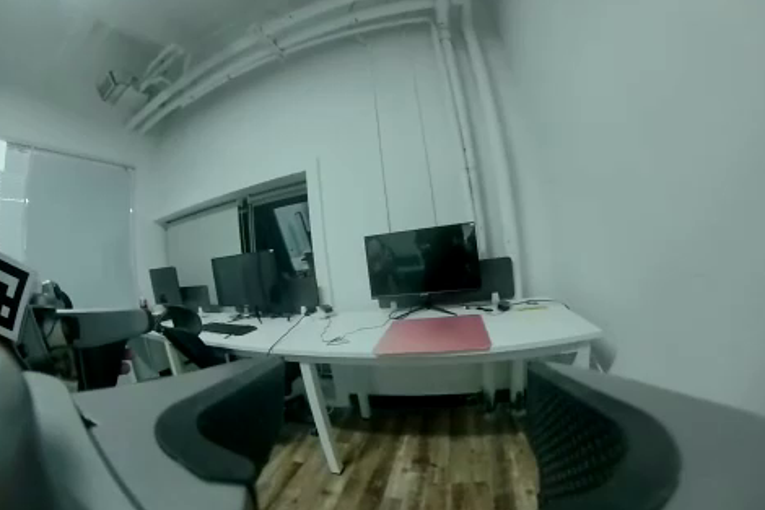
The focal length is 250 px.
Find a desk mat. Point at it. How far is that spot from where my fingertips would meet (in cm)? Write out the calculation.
Where the fingertips would meet: pixel (387, 362), depth: about 10.7 cm
Desk mat: pixel (435, 334), depth: about 100.5 cm
Ahead = object depth - fingertip depth = 100.5 - 10.7 = 89.8 cm
Right of the fingertips: about 14.5 cm
Down from the fingertips: about 32.3 cm
Distance = sqrt(ahead^2 + right^2 + down^2) = sqrt(89.8^2 + 14.5^2 + 32.3^2) = 96.5 cm
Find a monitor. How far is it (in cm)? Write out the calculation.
Pixel: (422, 264)
Opposite edges: (367, 268), (476, 254)
Apparent span = sqrt((476 - 367)^2 + (268 - 254)^2) = 110 px
Physical span: about 60.9 cm
Depth = focal length * physical span / apparent span = 250 * 60.9 / 110 = 138.4 cm
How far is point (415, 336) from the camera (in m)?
1.01
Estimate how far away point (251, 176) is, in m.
1.83
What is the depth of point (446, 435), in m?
1.27
